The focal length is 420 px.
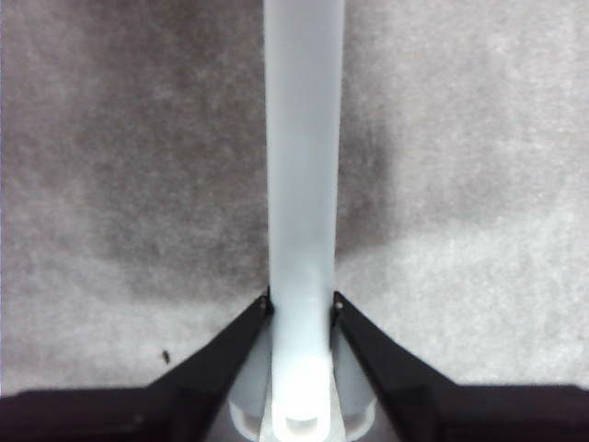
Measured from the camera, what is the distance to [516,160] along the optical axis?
15.7cm

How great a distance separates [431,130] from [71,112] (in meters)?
0.117

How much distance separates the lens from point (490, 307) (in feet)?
0.535

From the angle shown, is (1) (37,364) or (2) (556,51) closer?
(1) (37,364)

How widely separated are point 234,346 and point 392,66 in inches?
4.16

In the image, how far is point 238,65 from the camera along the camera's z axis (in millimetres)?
132

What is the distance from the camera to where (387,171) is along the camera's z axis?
5.80 inches

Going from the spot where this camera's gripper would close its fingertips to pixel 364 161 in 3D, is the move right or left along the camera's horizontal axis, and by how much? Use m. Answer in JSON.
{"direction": "right", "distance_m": 0.022}

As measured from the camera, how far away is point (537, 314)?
168 mm

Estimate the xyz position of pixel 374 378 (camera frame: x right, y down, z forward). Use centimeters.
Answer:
(1.4, 3.1, 8.2)

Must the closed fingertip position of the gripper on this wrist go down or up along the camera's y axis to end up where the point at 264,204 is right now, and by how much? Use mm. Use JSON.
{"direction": "up", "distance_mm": 32}

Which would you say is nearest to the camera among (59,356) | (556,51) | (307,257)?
(307,257)

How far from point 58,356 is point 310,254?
87 mm

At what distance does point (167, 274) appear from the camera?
134 millimetres

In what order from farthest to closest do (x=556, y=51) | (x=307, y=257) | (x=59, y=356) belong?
(x=556, y=51)
(x=59, y=356)
(x=307, y=257)

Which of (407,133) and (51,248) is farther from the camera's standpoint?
(407,133)

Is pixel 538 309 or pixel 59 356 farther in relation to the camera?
pixel 538 309

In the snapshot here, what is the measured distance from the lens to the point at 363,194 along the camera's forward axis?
0.479 feet

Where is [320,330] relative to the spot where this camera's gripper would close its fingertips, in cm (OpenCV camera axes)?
(0.5, 0.3, -1.7)

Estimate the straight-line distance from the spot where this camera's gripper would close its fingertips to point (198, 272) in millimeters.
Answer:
35

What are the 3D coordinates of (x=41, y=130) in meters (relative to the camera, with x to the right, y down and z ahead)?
(-0.076, -0.027, 0.122)

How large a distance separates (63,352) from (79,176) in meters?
0.055

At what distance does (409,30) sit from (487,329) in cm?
11.5

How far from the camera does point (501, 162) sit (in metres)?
0.156

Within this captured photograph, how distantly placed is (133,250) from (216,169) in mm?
36

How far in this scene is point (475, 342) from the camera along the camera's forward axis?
0.164m

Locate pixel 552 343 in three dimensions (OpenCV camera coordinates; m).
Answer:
(0.103, 0.050, 0.172)
